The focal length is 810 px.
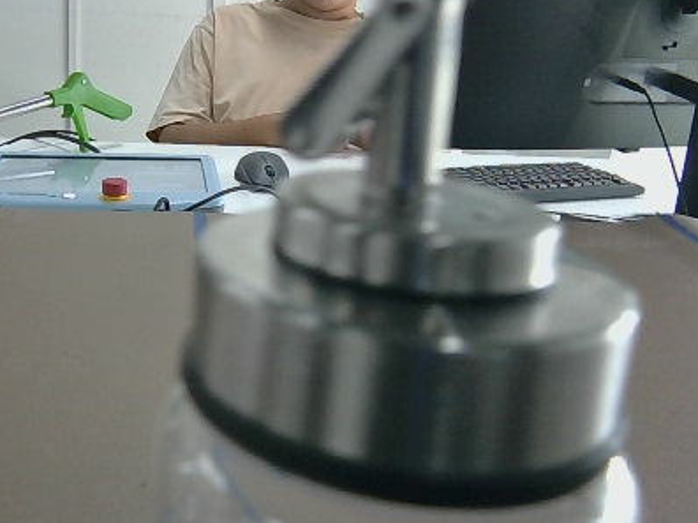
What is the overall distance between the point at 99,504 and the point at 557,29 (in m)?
0.64

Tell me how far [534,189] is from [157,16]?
5.299 feet

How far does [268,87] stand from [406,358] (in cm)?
134.7

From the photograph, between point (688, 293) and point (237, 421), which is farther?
point (688, 293)

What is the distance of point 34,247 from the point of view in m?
0.54

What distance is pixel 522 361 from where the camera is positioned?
200 mm

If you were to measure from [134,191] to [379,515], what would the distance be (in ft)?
2.56

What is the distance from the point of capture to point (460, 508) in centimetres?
20.3

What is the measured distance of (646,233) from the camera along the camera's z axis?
706 mm

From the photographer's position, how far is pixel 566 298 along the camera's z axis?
0.762 ft

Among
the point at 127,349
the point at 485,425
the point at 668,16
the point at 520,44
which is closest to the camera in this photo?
the point at 485,425

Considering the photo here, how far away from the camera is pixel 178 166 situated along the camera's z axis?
104.9cm

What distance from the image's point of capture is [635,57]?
838 millimetres

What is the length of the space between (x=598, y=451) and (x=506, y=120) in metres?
0.61

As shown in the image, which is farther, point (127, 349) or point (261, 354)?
point (127, 349)

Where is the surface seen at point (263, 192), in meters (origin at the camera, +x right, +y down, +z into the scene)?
(-0.114, -0.092, 1.077)

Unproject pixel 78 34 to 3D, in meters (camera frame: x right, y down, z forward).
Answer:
(-0.812, -0.684, 2.356)

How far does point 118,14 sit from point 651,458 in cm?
230.1

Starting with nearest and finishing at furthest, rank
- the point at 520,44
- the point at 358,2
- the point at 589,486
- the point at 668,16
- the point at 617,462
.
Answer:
the point at 589,486 < the point at 617,462 < the point at 520,44 < the point at 668,16 < the point at 358,2

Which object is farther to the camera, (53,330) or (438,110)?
(53,330)

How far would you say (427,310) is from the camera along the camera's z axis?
0.652 feet

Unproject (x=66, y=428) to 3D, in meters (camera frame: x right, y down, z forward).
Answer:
(-0.122, 0.072, 0.346)

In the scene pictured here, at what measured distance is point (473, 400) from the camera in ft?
0.63
